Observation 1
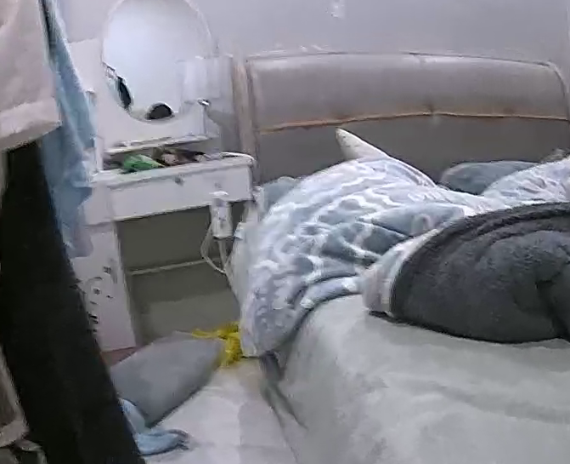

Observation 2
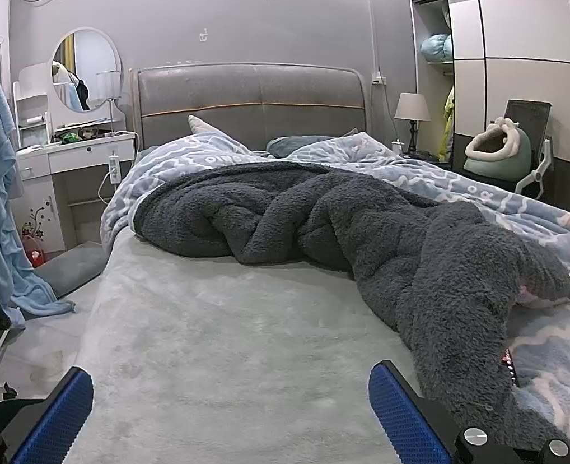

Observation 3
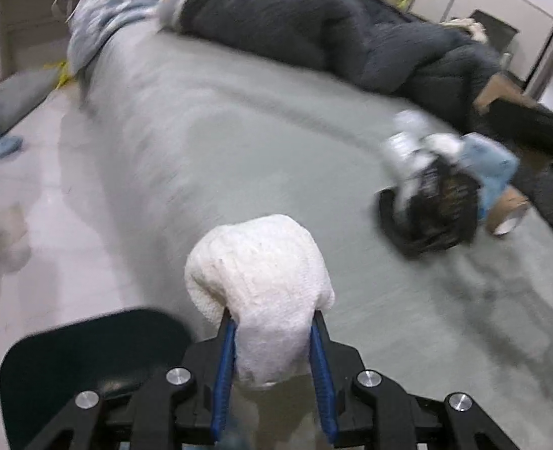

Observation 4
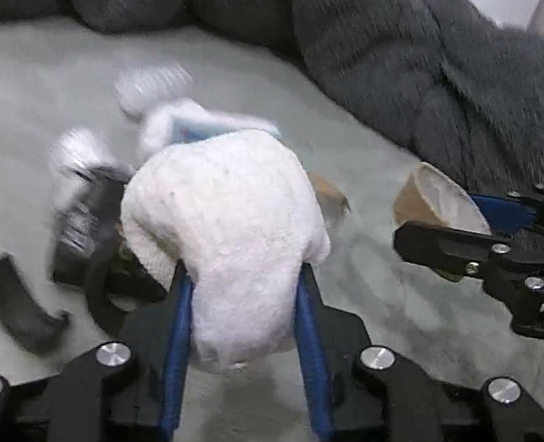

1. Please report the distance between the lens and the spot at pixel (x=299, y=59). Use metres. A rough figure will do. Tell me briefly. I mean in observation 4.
I'd estimate 0.5 m.
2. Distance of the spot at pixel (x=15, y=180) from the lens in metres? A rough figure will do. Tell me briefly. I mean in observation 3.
0.7 m, roughly.
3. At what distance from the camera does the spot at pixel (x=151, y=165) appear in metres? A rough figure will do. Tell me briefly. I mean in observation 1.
Its depth is about 1.8 m.
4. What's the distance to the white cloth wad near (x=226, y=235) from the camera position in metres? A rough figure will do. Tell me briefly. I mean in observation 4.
About 0.1 m from the camera.
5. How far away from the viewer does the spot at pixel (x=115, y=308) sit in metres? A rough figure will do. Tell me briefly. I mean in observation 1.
1.7 m or so.
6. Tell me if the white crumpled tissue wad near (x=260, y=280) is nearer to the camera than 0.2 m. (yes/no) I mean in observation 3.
Yes.
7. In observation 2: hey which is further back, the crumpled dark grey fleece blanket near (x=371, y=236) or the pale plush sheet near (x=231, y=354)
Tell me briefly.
The more distant is the crumpled dark grey fleece blanket.
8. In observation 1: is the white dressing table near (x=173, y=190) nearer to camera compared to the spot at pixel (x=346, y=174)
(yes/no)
No.
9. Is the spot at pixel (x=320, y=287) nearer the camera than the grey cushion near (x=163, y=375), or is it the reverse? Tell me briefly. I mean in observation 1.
The spot at pixel (x=320, y=287), by the look of it.
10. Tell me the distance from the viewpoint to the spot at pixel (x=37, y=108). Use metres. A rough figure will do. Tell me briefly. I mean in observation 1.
0.5 m, roughly.
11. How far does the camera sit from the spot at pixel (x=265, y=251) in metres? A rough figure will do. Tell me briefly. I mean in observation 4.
Looks like 0.1 m.
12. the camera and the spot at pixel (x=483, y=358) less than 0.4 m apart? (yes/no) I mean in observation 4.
Yes.
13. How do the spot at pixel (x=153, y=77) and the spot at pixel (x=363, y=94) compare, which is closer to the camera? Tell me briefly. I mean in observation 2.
The spot at pixel (x=153, y=77) is in front.
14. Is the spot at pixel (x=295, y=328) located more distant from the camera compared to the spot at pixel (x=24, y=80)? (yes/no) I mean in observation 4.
No.
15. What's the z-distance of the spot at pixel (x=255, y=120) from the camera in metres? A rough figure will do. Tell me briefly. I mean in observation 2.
2.0 m.
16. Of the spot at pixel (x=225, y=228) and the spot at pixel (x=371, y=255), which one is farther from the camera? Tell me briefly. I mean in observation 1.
My answer is the spot at pixel (x=225, y=228).
